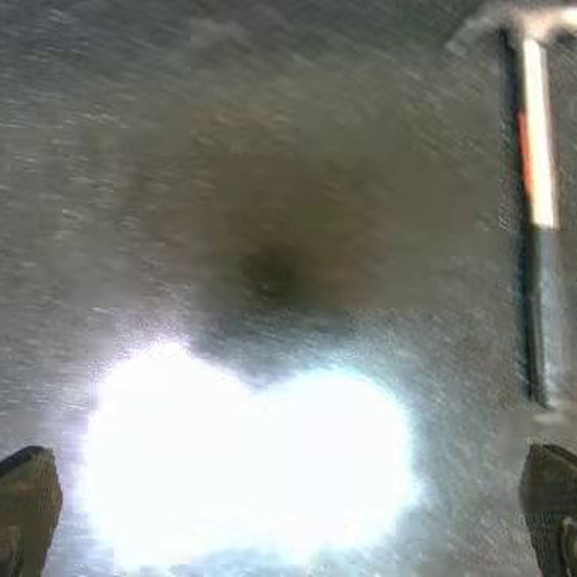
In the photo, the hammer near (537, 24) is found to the right of the gripper.
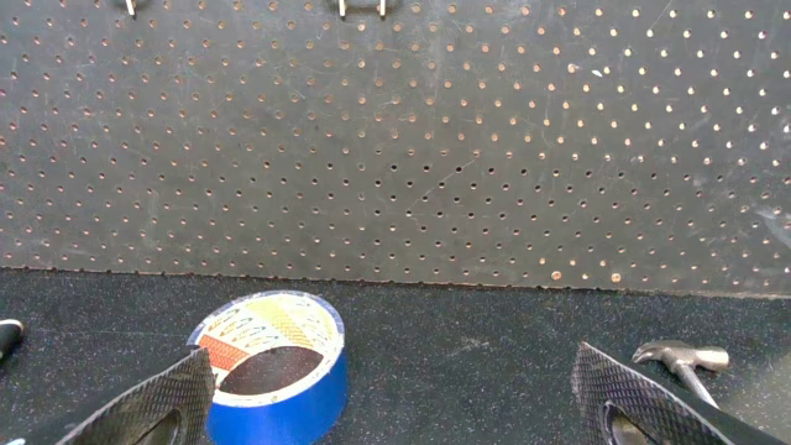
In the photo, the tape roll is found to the left of the gripper.
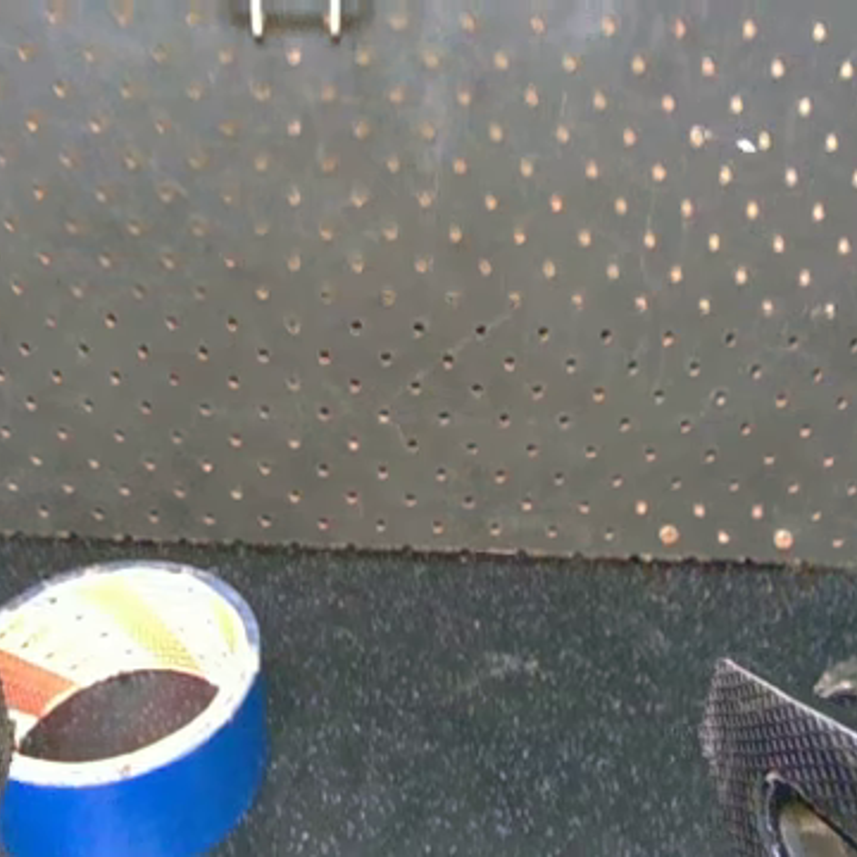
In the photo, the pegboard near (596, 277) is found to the right of the gripper.
